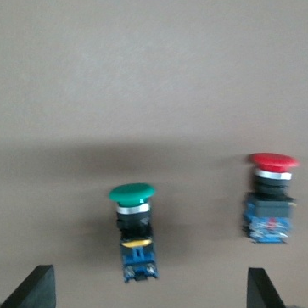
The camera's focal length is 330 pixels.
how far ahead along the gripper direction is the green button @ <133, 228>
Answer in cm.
Still 11.3 cm.
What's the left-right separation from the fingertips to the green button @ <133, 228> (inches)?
It comes to 0.9 in left.
